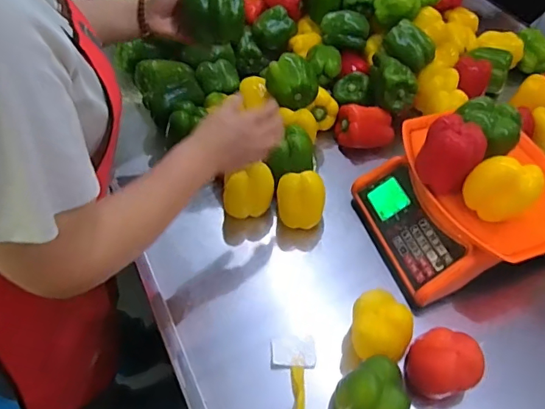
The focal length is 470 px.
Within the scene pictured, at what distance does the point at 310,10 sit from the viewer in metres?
1.044

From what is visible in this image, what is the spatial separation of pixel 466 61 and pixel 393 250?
502 millimetres

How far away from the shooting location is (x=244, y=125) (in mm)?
648

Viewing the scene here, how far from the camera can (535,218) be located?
69.3 centimetres

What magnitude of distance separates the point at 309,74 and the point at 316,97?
0.192 ft

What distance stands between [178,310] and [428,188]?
0.448m

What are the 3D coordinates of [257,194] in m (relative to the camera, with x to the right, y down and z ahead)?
(-0.022, -0.017, 0.772)

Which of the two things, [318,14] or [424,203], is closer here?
[424,203]

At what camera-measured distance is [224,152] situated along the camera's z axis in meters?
0.630

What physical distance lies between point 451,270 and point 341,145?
0.345 meters

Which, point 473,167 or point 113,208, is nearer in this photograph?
point 113,208

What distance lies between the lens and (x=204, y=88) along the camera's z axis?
3.015 ft

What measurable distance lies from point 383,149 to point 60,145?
64.7 centimetres

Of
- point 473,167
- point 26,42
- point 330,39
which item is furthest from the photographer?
point 330,39

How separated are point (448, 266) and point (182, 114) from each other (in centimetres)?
49.6

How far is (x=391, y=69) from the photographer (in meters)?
0.867

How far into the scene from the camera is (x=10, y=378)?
70.1 cm

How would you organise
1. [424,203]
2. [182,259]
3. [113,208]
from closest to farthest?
1. [113,208]
2. [424,203]
3. [182,259]

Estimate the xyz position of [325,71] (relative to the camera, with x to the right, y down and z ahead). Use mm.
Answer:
(107, -265, 925)

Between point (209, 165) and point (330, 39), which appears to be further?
point (330, 39)

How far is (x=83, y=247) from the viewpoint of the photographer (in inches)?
19.32

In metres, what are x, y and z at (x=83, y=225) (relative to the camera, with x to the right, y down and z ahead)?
(-0.186, 0.020, 0.482)

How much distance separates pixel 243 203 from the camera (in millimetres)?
783
